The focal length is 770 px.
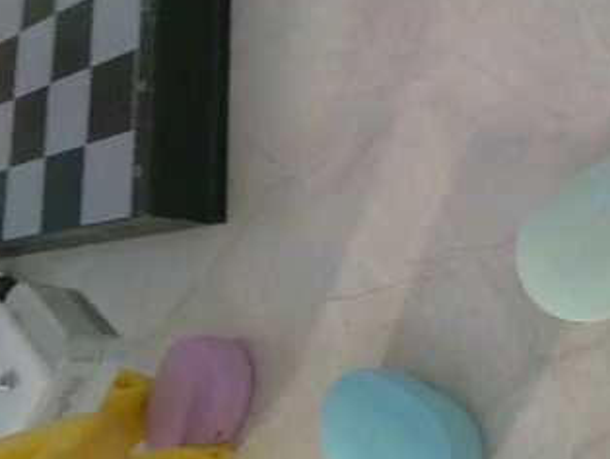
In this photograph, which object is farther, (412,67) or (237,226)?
(237,226)

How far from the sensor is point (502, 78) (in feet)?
0.87

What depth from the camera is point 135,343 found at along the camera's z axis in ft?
1.34

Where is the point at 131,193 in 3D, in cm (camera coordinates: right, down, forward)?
(-7.7, -1.7, 35.3)

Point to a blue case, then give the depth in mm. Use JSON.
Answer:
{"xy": [401, 444], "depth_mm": 254}

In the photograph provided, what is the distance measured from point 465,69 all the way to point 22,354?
17.9 cm

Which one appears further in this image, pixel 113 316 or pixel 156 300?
pixel 113 316

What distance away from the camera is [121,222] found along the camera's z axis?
1.188ft

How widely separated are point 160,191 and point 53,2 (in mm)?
154

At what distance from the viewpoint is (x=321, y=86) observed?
0.33 m

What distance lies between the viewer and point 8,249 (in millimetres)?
469

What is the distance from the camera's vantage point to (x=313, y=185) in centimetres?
32.9

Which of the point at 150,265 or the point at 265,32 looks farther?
the point at 150,265

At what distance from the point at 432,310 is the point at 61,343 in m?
0.12

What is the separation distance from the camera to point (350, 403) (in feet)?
0.89

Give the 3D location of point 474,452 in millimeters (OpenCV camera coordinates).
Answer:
(56, 73, 253)

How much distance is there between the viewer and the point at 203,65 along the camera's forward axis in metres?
0.37

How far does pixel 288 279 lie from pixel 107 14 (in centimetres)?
16.4
